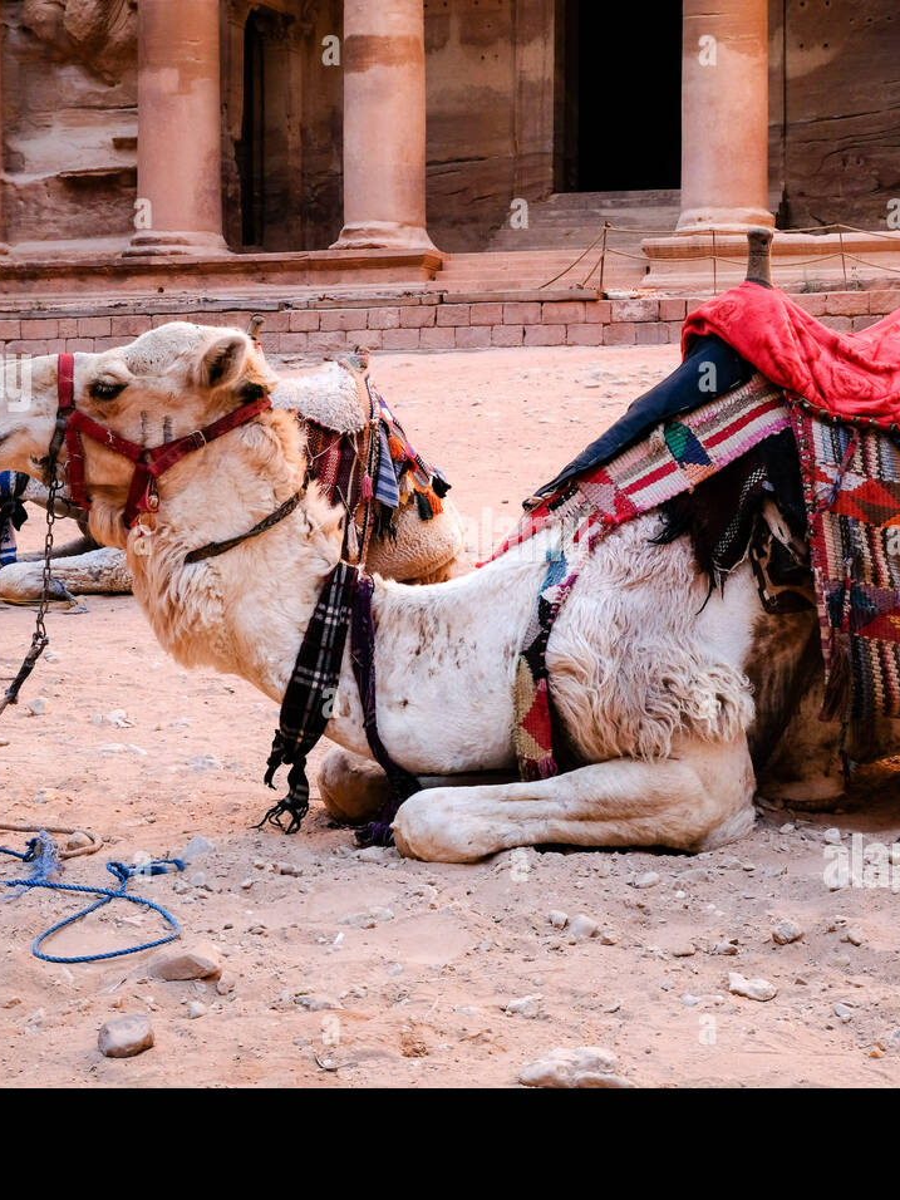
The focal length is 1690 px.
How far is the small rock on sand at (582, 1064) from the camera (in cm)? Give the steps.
Opposite edges: (518, 1079), (630, 1080)
True size ≈ 20.1 cm
Apparent size = √((630 - 518)² + (1080 - 1079)²) = 112 px
Depth = focal length × true size / apparent size = 1690 × 20.1 / 112 = 303.3 cm
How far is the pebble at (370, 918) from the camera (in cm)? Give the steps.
Opposite edges: (347, 925), (391, 908)
True size ≈ 10.9 cm
Apparent size = √((391 - 347)² + (925 - 908)²) = 47 px
Depth = focal length × true size / apparent size = 1690 × 10.9 / 47 = 391.9 cm
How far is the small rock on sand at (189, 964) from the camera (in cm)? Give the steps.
Opposite edges: (146, 968), (221, 965)
True size ≈ 16.0 cm
Apparent size = √((221 - 146)² + (968 - 965)²) = 75 px
Depth = focal length × true size / apparent size = 1690 × 16.0 / 75 = 360.5 cm
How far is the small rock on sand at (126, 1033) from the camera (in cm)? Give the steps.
Opposite edges: (97, 1036), (154, 1036)
True size ≈ 10.8 cm
Apparent size = 154 - 97 = 57 px
Depth = focal length × true size / apparent size = 1690 × 10.8 / 57 = 320.2 cm
